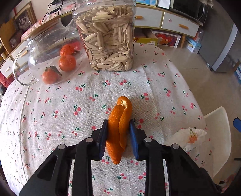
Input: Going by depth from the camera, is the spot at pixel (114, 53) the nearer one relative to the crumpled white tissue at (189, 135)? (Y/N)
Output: N
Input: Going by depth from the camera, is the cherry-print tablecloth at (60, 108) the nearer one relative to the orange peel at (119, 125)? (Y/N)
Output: N
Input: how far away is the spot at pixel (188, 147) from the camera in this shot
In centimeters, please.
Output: 8.3
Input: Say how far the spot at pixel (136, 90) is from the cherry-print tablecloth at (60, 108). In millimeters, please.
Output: 136
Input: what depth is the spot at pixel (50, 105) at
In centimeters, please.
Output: 14.4
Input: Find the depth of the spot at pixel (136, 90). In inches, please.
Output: 6.0
